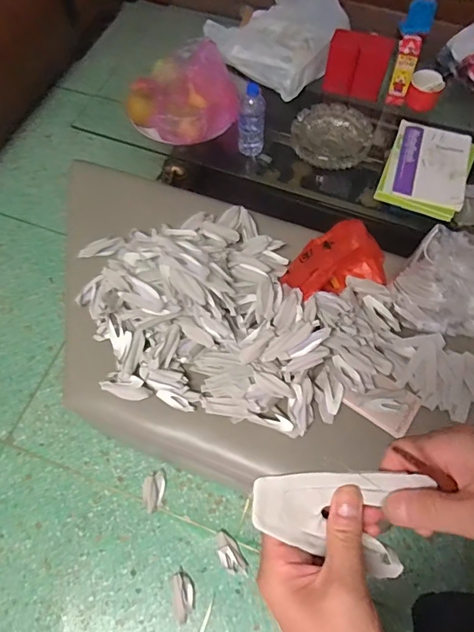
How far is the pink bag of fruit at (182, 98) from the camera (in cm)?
129.4
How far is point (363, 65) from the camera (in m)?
1.339
